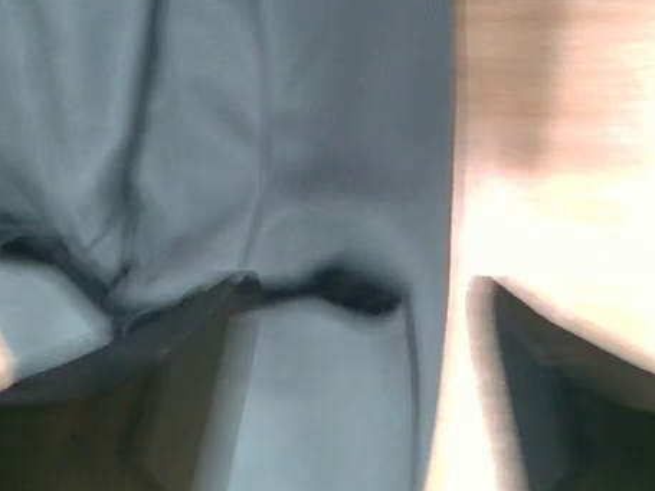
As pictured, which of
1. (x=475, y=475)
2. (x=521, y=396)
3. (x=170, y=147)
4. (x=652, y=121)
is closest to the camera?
(x=521, y=396)

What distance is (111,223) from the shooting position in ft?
0.753

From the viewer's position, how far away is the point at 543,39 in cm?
15.3

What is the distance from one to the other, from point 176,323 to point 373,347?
13.8cm

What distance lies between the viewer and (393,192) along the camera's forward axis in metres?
0.194

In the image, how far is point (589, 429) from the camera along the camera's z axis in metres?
0.064

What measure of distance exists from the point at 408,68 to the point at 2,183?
0.196 meters

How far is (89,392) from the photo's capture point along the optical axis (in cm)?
6.9

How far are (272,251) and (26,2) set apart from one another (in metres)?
0.129

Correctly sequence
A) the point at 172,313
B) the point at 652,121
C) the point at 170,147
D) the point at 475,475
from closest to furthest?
the point at 172,313 < the point at 652,121 < the point at 170,147 < the point at 475,475

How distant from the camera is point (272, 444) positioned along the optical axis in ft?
0.934

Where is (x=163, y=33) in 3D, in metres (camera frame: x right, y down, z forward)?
(-0.057, -0.073, 0.196)

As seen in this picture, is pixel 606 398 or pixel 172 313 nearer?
pixel 606 398

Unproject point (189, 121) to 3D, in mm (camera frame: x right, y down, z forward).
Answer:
(-51, -46, 210)

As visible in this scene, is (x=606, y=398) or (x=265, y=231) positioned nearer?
(x=606, y=398)

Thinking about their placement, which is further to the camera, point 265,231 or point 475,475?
point 475,475

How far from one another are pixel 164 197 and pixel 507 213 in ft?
0.442

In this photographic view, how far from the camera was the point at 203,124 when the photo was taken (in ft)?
0.684

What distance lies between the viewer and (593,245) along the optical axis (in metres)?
0.178

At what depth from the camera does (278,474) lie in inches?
11.56

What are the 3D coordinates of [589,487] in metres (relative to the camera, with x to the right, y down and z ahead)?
(0.030, 0.028, 0.064)

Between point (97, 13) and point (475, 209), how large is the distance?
150mm

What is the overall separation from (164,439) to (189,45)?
5.85 inches
